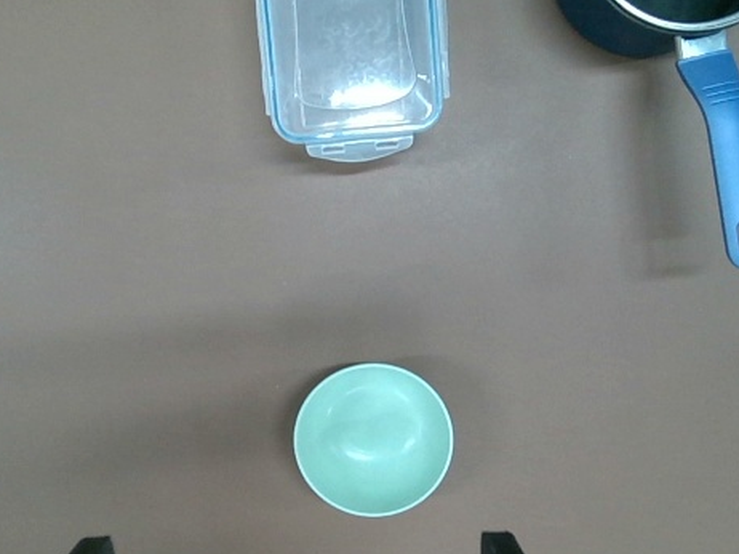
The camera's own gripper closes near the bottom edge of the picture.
Along the direction of approach, how far does the blue bowl at pixel (373, 433) lie ahead of the tips? Report lengths in cm. Roughly is fine.
approx. 40 centimetres
Checking alignment with the blue bowl at pixel (373, 433): does the arm go left or right?
right
